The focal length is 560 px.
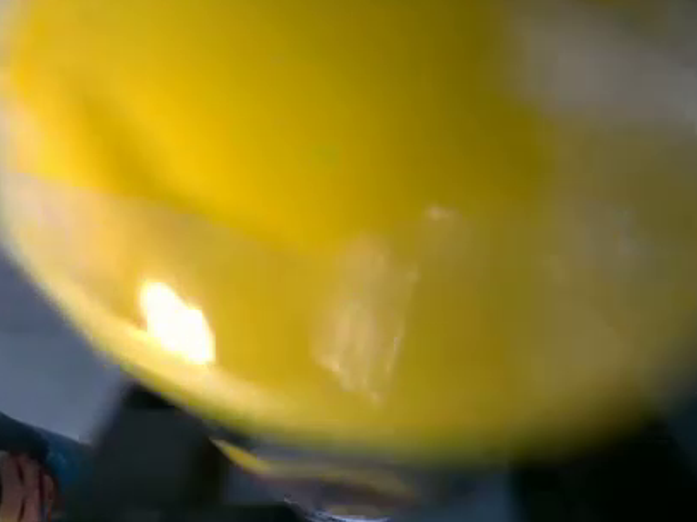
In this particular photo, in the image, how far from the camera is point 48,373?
24.5 centimetres

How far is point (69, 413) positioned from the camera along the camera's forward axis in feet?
0.775

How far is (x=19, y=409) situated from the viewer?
23.7 centimetres

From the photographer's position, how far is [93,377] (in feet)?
0.801
